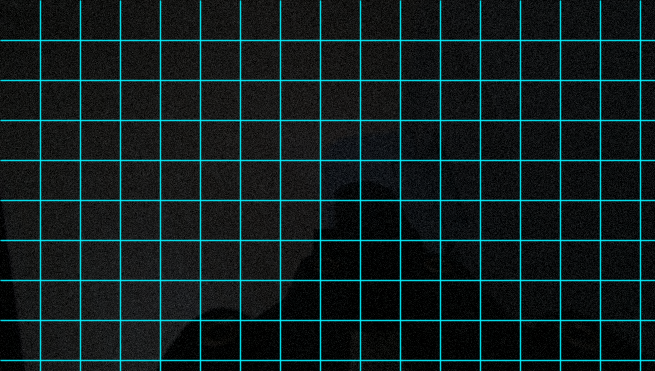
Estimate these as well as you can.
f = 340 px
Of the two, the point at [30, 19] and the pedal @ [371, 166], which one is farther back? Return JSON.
{"result": "point at [30, 19]"}

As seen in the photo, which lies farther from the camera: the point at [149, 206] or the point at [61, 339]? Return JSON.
{"result": "point at [149, 206]"}

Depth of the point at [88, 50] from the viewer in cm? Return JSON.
{"result_cm": 19.9}

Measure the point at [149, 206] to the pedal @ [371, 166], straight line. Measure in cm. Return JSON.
{"result_cm": 8.9}

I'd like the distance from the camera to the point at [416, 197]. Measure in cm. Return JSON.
{"result_cm": 10.5}

